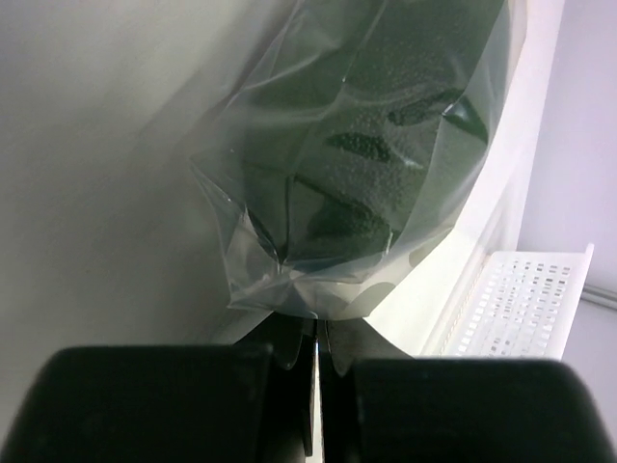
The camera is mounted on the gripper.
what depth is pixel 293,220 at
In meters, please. Roughly 0.09 m
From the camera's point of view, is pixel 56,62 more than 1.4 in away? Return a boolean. True
